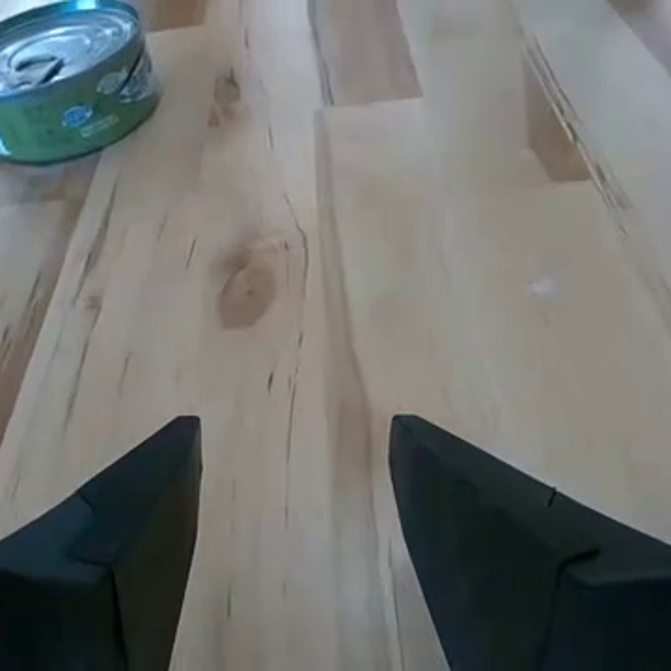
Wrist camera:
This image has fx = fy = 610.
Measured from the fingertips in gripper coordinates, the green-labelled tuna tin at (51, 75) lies 3 in to the left, 3 in up and 6 in forward.
